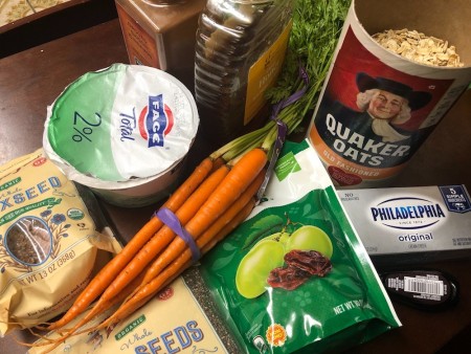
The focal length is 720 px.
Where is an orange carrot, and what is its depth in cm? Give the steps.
Position in the image: (195, 222)
Edges: (61, 337), (264, 153)
Apparent size = sqrt((264 - 61)**2 + (337 - 153)**2) = 274 px
Physical size ~ 21.2 cm
Depth = focal length * physical size / apparent size = 720 * 21.2 / 274 = 55.7 cm
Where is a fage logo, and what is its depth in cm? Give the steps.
Position in the image: (156, 122)
Edges: (153, 146), (158, 94)
Apparent size = sqrt((158 - 153)**2 + (146 - 94)**2) = 52 px
Physical size ~ 3.9 cm
Depth = focal length * physical size / apparent size = 720 * 3.9 / 52 = 54.0 cm
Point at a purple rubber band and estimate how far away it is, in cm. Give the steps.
Position in the image: (179, 230)
Edges: (160, 208), (200, 256)
Apparent size = sqrt((200 - 160)**2 + (256 - 208)**2) = 62 px
Physical size ~ 4.7 cm
Depth = focal length * physical size / apparent size = 720 * 4.7 / 62 = 54.6 cm
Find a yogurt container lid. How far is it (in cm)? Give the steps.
Position in the image: (120, 126)
Edges: (43, 145), (196, 108)
Apparent size = sqrt((196 - 43)**2 + (145 - 108)**2) = 157 px
Physical size ~ 11.9 cm
Depth = focal length * physical size / apparent size = 720 * 11.9 / 157 = 54.6 cm
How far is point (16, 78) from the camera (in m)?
0.652
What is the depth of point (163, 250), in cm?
55.5
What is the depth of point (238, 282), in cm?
54.2
